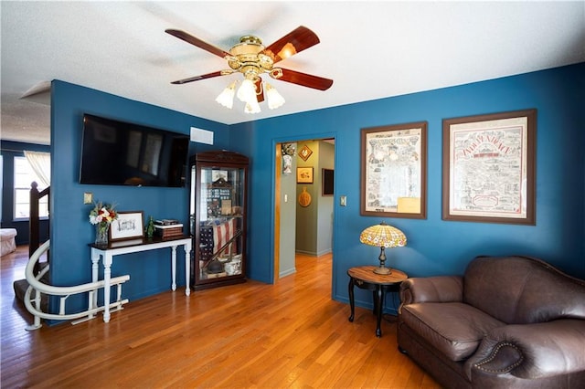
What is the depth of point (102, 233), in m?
2.95
